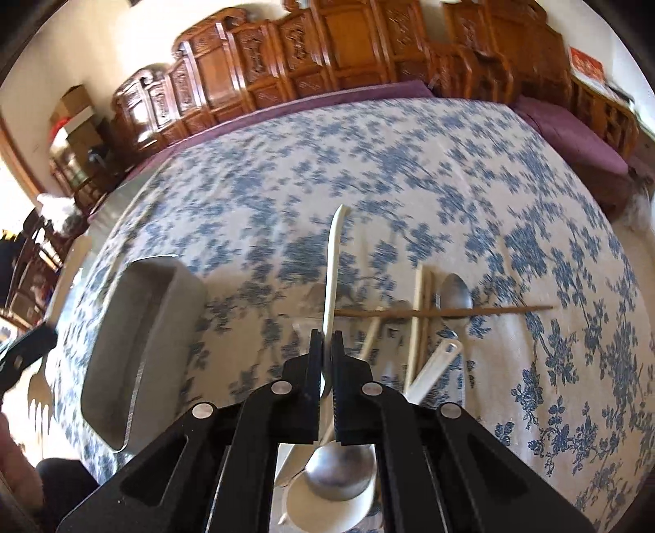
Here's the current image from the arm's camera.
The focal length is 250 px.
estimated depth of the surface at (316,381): 85 mm
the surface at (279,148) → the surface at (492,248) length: 396 mm
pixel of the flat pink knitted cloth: not found
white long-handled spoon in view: yep
